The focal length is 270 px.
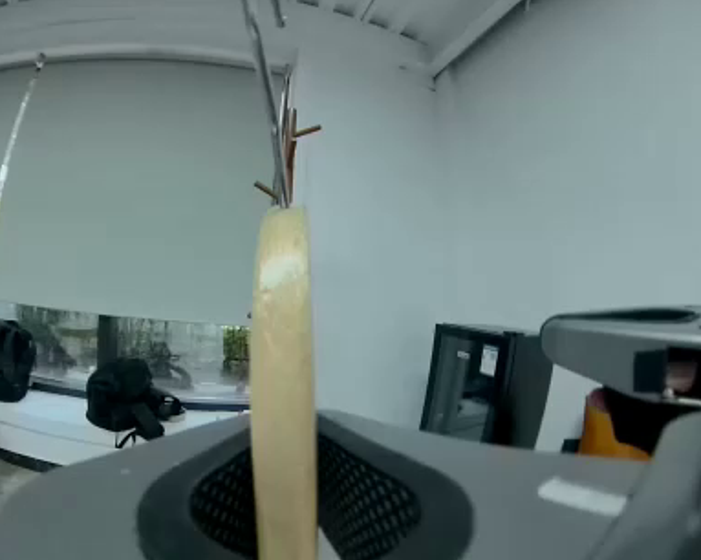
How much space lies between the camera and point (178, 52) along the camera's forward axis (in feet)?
3.991

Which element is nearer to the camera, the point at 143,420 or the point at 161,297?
the point at 143,420

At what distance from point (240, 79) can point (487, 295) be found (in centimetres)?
194.2

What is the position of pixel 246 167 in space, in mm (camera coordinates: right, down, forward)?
(-584, -661, 1445)

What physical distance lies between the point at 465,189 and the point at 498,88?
2.049ft

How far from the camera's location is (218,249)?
1.384 meters

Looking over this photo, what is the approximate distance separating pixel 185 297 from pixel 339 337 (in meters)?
0.861

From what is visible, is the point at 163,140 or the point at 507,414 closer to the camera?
the point at 507,414

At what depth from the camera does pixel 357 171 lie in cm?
149.2

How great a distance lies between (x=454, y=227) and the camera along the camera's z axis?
167.0cm

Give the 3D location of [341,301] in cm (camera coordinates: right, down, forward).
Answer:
(-4.5, 10.9, 143.6)

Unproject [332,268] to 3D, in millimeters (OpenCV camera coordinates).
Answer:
(-92, -61, 1420)

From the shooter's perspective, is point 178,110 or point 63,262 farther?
point 178,110

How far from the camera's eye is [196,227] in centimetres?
133.5

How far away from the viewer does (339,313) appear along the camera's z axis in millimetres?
1432

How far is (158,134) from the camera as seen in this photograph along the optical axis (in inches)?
48.56

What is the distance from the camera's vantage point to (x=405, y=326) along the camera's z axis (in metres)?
1.585

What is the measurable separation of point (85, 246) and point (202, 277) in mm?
721

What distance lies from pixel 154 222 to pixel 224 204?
408 millimetres

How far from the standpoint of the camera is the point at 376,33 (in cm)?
150.4

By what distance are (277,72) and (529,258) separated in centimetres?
181.6
